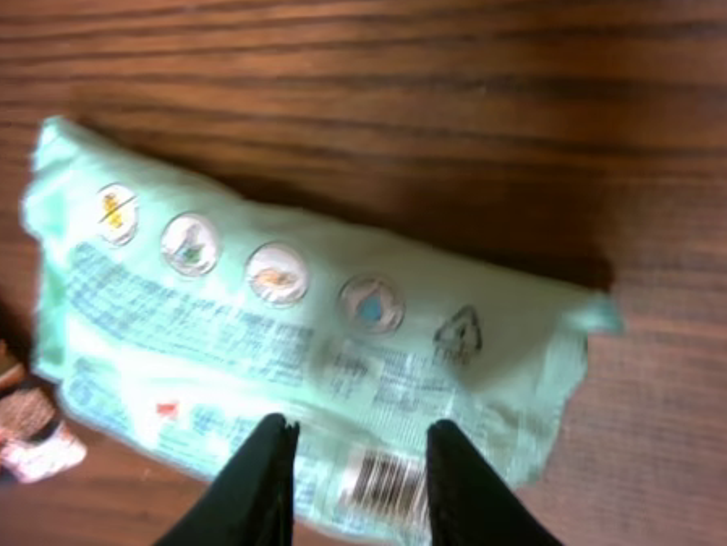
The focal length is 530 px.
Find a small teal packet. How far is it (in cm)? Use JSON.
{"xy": [235, 310], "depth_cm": 11.1}
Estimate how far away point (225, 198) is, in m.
0.114
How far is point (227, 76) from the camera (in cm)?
11.3
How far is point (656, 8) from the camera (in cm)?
8.5
